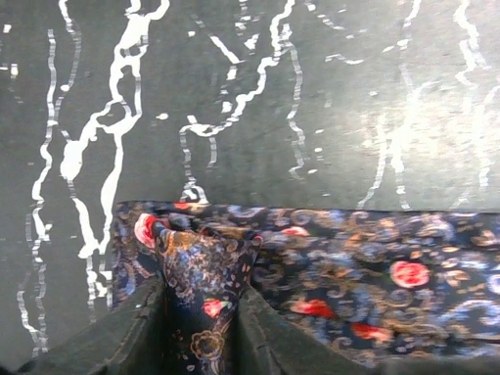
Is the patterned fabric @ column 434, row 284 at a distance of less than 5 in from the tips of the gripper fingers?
Yes
